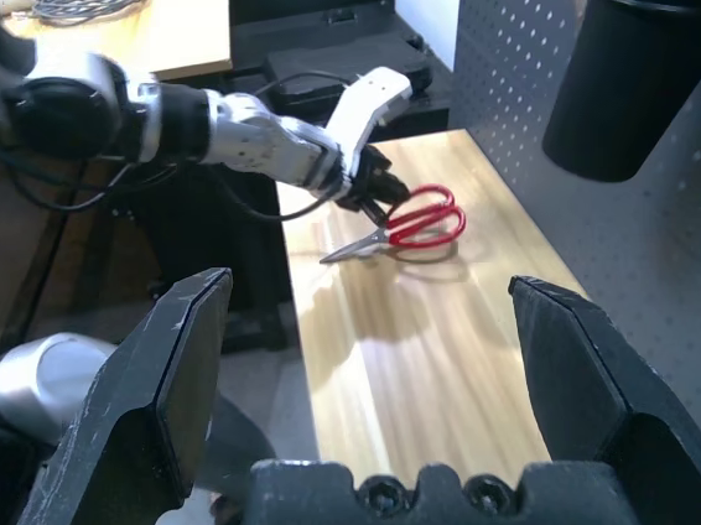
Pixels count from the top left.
distance from camera to point [190, 41]	75.0 centimeters
which farther point [353, 353] or point [420, 264]	point [420, 264]
distance point [50, 3] to point [353, 353]	91.4 centimeters
camera range to point [50, 3]	89.6 centimeters
